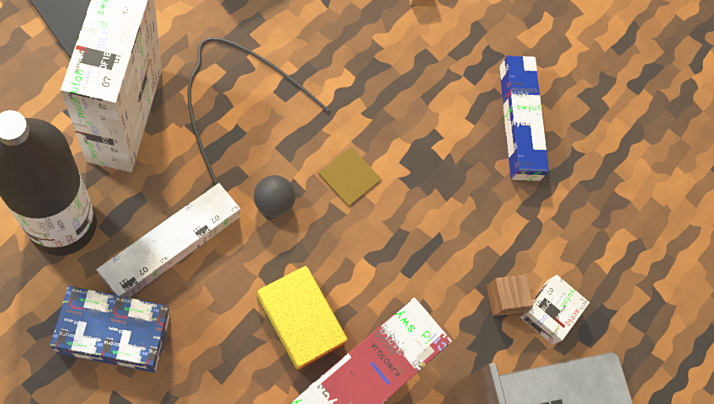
(1) The box seen at (111, 329) is how far from the camera in inches? Roughly is fine. Answer in a sentence.
Solution: The box seen at (111, 329) sits 39 in from the camera.
(2) how far between the surface at (122, 138) and the ball seen at (274, 195)
(Unit: inches) Roughly is fine. Answer in a sentence.
Solution: The actual distance between the surface at (122, 138) and the ball seen at (274, 195) is close to 8 in.
(3) Depth reading at the surface at (181, 256) in inches? Roughly is fine. Answer in a sentence.
Solution: The surface at (181, 256) is at a depth of 42 in.
(4) Where along the depth axis is the surface at (59, 217), counting from the camera in inches? Roughly is fine. Answer in a sentence.
Solution: The surface at (59, 217) has a depth from the camera of 37 in.
(5) Find the distance between the ball seen at (274, 195) and the camera. (Unit: inches) Roughly is fine. Answer in a sentence.
Solution: From the lens, the ball seen at (274, 195) is about 43 in away.
(6) How far is it from the surface at (181, 256) over to the box seen at (111, 329) in inches? Roughly is fine. Answer in a sentence.
Solution: distance from the surface at (181, 256) to the box seen at (111, 329) is roughly 5 in
(7) So how far is the surface at (143, 117) from the surface at (59, 217) in inches? Roughly is fine. Answer in a sentence.
Solution: The distance from the surface at (143, 117) to the surface at (59, 217) is 9 in.
